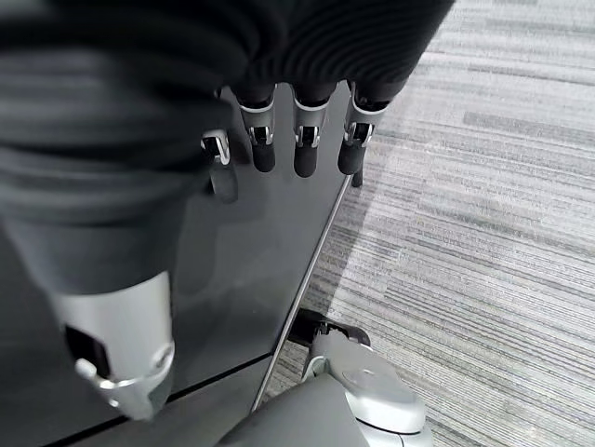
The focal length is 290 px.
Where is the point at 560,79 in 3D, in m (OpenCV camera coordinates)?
(0.506, -0.289, 0.532)

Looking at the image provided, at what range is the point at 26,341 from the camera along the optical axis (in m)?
0.11

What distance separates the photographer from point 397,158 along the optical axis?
59.2cm

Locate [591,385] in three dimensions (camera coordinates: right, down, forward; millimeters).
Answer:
(441, 211, 412)

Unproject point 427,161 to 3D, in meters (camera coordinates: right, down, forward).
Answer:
(0.278, -0.147, 0.571)

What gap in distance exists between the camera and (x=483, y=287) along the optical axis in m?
0.49

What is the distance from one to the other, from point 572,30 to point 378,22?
31.57 inches

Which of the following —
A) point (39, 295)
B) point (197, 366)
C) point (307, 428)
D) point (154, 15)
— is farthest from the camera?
point (197, 366)

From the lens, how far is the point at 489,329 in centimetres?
47.1

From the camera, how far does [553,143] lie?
51.0 cm

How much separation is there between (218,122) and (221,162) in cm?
8.0

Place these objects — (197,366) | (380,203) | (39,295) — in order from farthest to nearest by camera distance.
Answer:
(380,203) > (197,366) > (39,295)

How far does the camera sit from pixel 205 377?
0.24 metres

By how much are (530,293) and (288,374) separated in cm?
42.5

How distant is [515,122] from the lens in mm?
539

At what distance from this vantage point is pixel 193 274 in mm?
187

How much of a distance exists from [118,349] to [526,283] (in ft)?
1.92

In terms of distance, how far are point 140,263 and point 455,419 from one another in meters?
0.56

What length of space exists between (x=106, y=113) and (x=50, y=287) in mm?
41

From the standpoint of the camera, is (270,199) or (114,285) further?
(270,199)

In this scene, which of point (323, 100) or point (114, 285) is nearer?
point (114, 285)

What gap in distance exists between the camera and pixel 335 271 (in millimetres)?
573

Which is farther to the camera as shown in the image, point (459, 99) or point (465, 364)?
point (459, 99)
